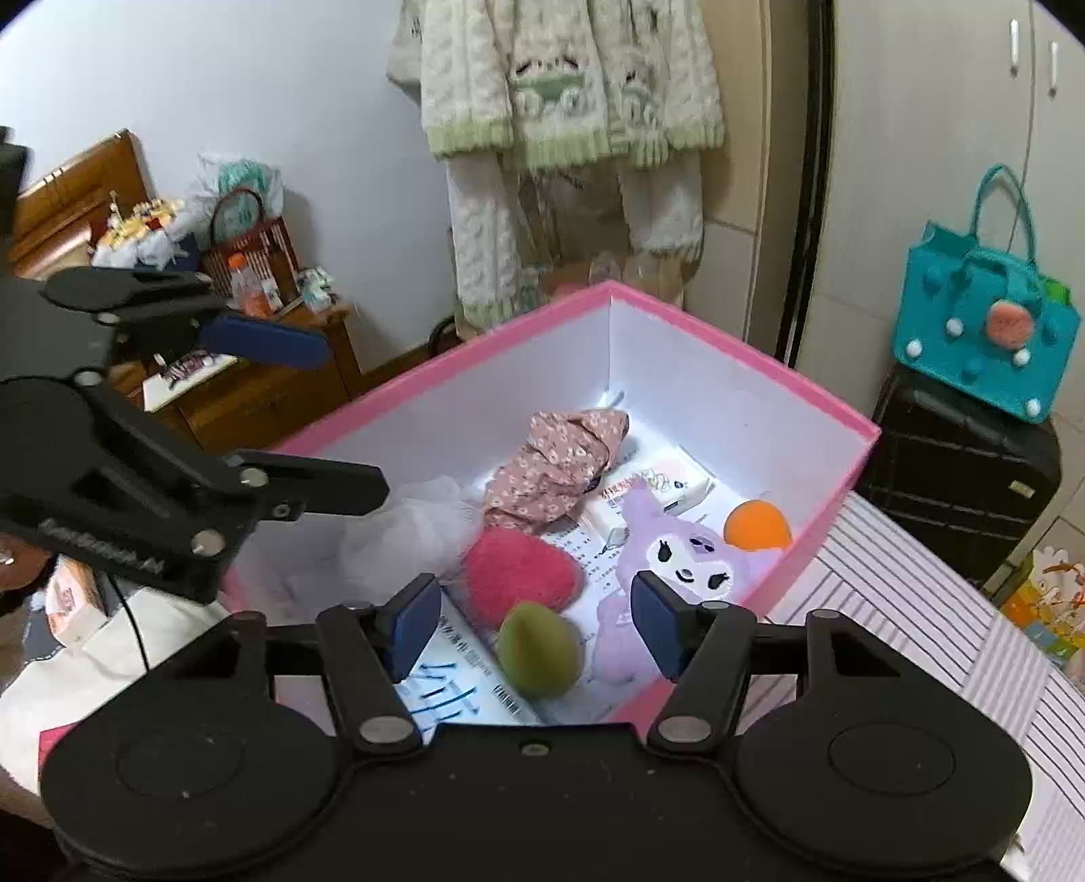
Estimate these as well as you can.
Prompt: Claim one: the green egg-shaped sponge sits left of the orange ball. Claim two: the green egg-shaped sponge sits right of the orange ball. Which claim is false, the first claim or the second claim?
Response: The second claim.

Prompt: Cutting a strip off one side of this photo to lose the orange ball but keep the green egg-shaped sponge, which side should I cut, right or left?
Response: Right.

